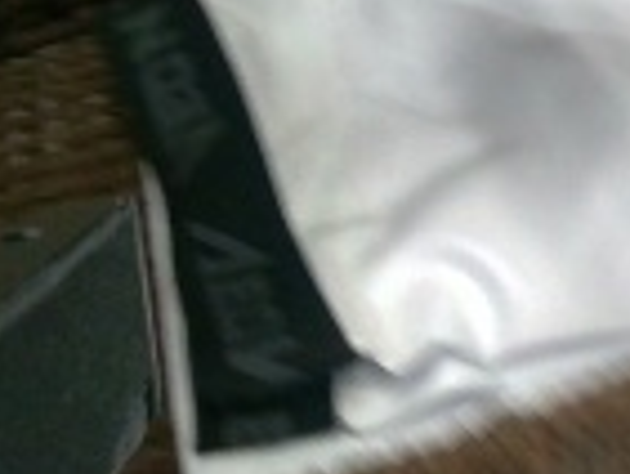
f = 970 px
In the comparison between the spot at pixel x=440, y=46 and the spot at pixel x=547, y=190, the closer to the camera is the spot at pixel x=547, y=190.
The estimated distance from the spot at pixel x=547, y=190 to the spot at pixel x=560, y=42 is 5.9 centimeters.
The depth of the spot at pixel x=457, y=395 is 25.3 centimeters.
Measured from the camera, the spot at pixel x=310, y=136 is 31.5 centimeters away.
The depth of the spot at pixel x=560, y=42 is 30.6 centimeters.
